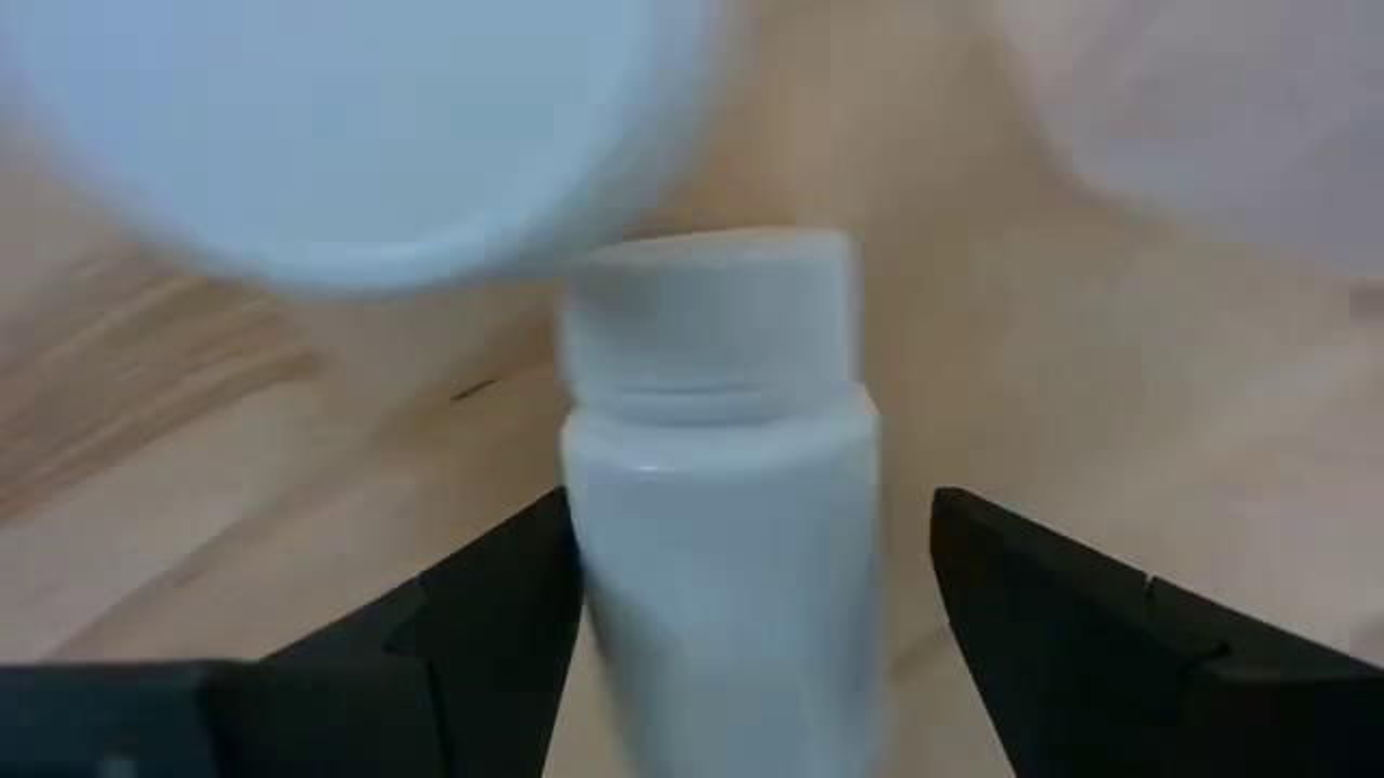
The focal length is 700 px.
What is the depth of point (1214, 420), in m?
0.119
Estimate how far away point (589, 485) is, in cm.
8.8
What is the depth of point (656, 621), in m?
0.088
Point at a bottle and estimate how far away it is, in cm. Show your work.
Position in the image: (723, 424)
Opposite edges: (572, 507), (877, 502)
Span in the image = sqrt((877 - 572)^2 + (507 - 502)^2) = 305 px
Physical span: about 3.9 cm
Depth = focal length * physical span / span in the image = 700 * 3.9 / 305 = 9.0 cm
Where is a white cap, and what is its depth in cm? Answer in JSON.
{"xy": [708, 316], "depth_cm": 8.0}
